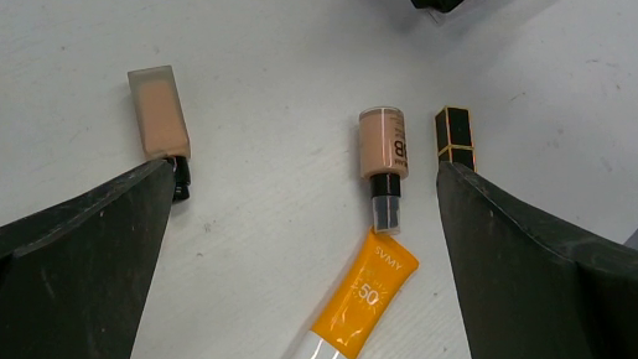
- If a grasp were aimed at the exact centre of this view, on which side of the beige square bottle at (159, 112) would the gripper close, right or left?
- Right.
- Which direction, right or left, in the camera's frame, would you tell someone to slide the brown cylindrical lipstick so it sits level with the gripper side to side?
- Left.
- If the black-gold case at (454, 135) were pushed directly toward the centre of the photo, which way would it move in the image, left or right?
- Left.
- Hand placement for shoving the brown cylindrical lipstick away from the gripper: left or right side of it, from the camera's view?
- Left.
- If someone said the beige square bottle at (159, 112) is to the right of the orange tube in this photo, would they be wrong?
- Yes.
